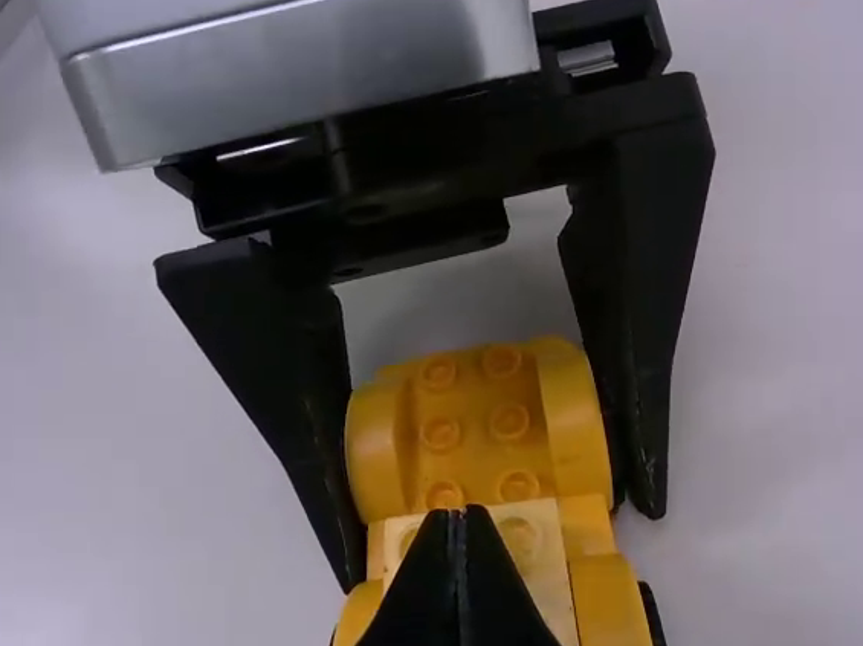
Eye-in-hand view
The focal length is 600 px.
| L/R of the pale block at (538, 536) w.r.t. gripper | right |
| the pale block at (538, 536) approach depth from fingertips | 0.9 cm |
